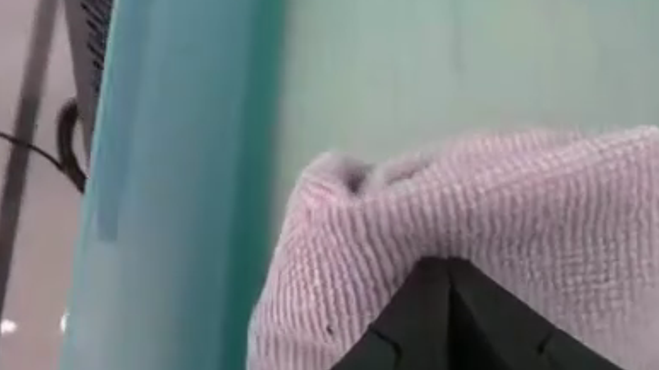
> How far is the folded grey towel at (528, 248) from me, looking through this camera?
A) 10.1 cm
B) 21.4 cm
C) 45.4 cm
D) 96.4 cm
A) 10.1 cm
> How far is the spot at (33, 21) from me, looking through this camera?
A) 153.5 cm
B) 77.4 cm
A) 153.5 cm
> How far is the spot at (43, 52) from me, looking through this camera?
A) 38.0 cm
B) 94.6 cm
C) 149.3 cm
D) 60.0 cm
C) 149.3 cm
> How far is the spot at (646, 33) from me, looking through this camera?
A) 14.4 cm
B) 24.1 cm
A) 14.4 cm
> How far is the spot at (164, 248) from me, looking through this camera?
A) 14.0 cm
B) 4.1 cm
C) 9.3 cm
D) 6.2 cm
A) 14.0 cm
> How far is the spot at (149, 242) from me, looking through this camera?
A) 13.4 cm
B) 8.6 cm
A) 13.4 cm
